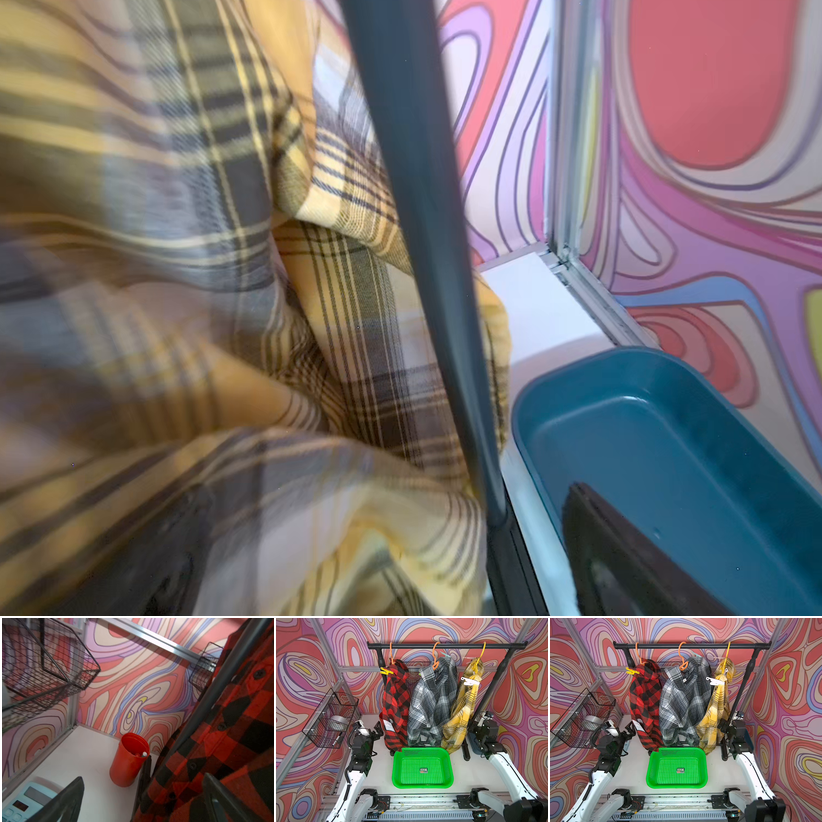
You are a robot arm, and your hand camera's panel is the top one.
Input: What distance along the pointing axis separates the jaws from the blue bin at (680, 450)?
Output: 0.183 metres.
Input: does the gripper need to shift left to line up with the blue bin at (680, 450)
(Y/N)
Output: N.
